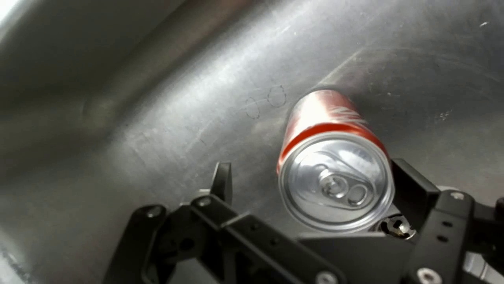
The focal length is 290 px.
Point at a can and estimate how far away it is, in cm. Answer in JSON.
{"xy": [333, 166], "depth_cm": 13.2}
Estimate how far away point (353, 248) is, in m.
0.092
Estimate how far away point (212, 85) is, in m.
0.232
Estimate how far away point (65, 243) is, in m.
0.179
